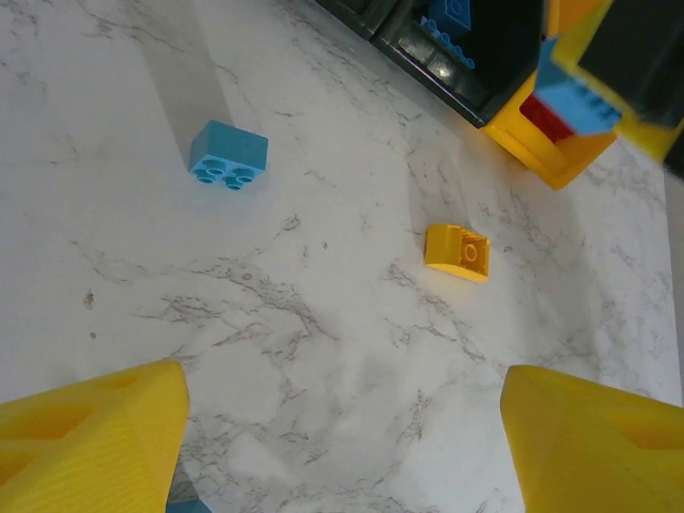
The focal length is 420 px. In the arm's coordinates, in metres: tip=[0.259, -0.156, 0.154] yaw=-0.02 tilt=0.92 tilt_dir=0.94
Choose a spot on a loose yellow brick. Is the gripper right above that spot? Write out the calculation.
Loose yellow brick: pixel (459, 251)
Where the gripper would land: (173, 354)
Gap right in the image ≈ 0.192 m
Gap up in the image ≈ 0.073 m
Image right, in the arm's axes = (cos(yaw), sin(yaw)) = (cos(-0.02), sin(-0.02)) = (1.000, -0.020)
Image up, in the arm's axes = (-sin(yaw), cos(yaw)) = (0.020, 1.000)
Move = gap right × image right + gap up × image up = 0.192 × (1.000, -0.020) + 0.073 × (0.020, 1.000) = (0.193, 0.069) m
Target = tip + move = (0.259, -0.156) + (0.193, 0.069) = (0.452, -0.087) m
Distance to move = √(0.193² + 0.069²) = 0.205 m
Lined up (within 0.02 m)? 0.205 ≥ 0.02, so no
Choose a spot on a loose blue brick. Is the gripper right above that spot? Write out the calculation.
Loose blue brick: pixel (227, 155)
Where the gripper would land: (173, 354)
Gap right in the image ≈ 0.009 m
Gap up in the image ≈ 0.097 m
Image right, in the arm's axes = (cos(yaw), sin(yaw)) = (cos(-0.02), sin(-0.02)) = (1.000, -0.020)
Image up, in the arm's axes = (-sin(yaw), cos(yaw)) = (0.020, 1.000)
Move = gap right × image right + gap up × image up = 0.009 × (1.000, -0.020) + 0.097 × (0.020, 1.000) = (0.011, 0.097) m
Target = tip + move = (0.259, -0.156) + (0.011, 0.097) = (0.270, -0.059) m
Distance to move = √(0.011² + 0.097²) = 0.098 m
Lined up (within 0.02 m)? 0.098 ≥ 0.02, so no
